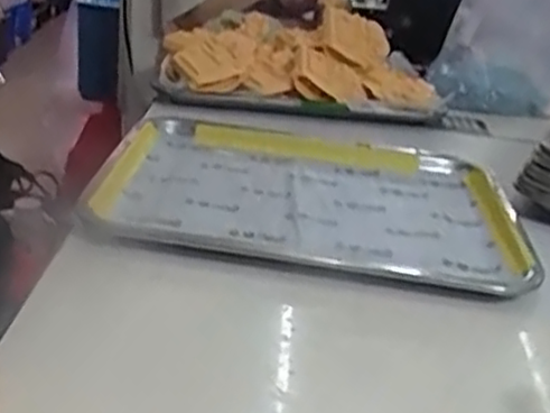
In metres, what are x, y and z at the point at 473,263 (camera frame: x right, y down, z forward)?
(0.154, 0.044, 0.604)

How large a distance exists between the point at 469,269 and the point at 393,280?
0.259ft

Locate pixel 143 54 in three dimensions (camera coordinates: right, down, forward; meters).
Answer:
(-0.233, -0.270, 1.343)

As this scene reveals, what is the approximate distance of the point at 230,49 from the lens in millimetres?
903

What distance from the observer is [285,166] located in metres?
0.742

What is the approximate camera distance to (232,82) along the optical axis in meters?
0.903

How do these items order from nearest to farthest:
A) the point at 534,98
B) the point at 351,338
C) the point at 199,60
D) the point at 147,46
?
the point at 351,338
the point at 199,60
the point at 534,98
the point at 147,46

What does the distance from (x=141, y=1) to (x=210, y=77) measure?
0.512 meters

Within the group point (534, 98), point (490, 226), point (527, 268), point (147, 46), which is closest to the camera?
point (527, 268)

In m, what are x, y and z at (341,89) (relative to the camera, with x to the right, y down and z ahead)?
(0.079, -0.141, 0.923)

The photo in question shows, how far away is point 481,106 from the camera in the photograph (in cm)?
102.4

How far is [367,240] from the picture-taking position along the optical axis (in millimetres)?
627

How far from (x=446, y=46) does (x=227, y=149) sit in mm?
479

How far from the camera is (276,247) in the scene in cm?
59.5

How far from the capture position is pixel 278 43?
1006 millimetres

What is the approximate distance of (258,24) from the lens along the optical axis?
102.9cm

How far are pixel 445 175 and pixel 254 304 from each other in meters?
0.313

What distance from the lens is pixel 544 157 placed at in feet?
2.240

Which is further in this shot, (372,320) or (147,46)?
(147,46)

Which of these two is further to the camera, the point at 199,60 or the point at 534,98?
the point at 534,98

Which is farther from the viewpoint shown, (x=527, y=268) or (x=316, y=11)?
(x=316, y=11)

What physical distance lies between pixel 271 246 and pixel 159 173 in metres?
0.147

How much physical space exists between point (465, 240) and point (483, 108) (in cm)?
41.9
